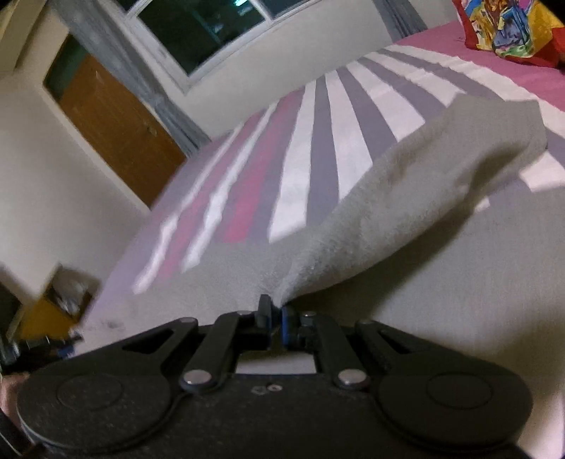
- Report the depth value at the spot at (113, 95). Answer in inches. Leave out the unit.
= 71.0
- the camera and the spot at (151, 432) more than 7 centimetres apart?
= no
